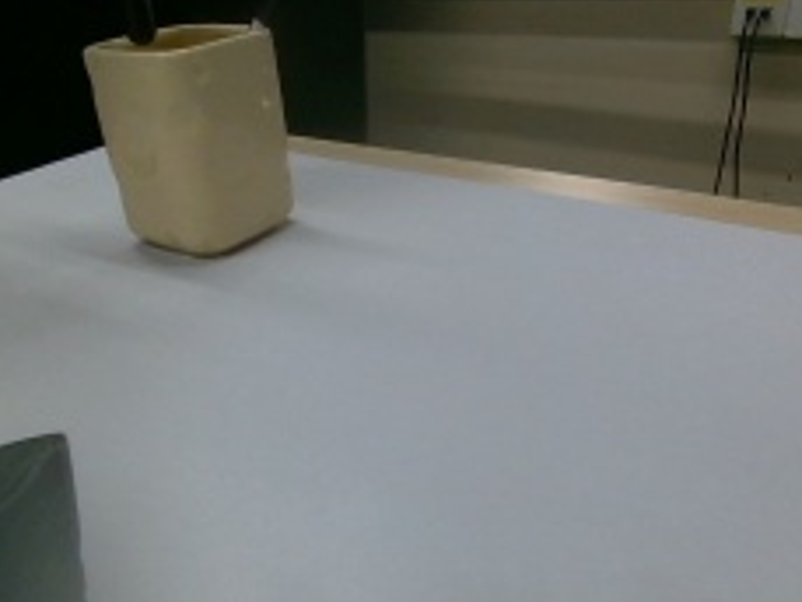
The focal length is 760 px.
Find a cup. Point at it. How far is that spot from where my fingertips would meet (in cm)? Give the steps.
Where the fingertips would meet: at (436, 452), depth ≈ 11.2 cm
Cup: at (190, 110), depth ≈ 38.0 cm
Forward = object depth - fingertip depth = 38.0 - 11.2 = 26.8 cm
Right of the fingertips ≈ -10.2 cm
Down from the fingertips ≈ -15.6 cm
Distance = √(forward² + right² + down²) = √(26.8² + (-10.2)² + (-15.6)²) = 32.6 cm
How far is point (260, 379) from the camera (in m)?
0.32
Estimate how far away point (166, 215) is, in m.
0.42
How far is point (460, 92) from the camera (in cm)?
162.8
